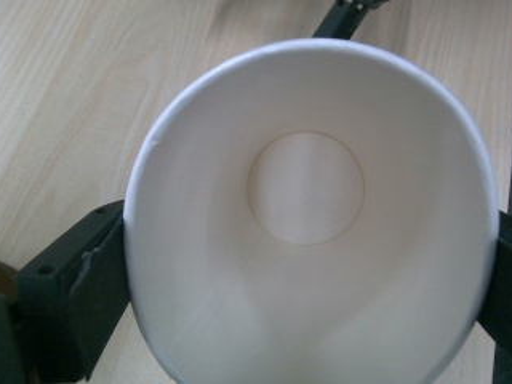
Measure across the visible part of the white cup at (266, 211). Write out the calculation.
Real span ≈ 8.1 cm
Edge pixels: (125, 211), (496, 211)
Apparent span = 496 - 125 = 371 px
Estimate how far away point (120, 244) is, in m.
0.080
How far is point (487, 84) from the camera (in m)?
0.232
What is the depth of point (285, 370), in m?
0.089
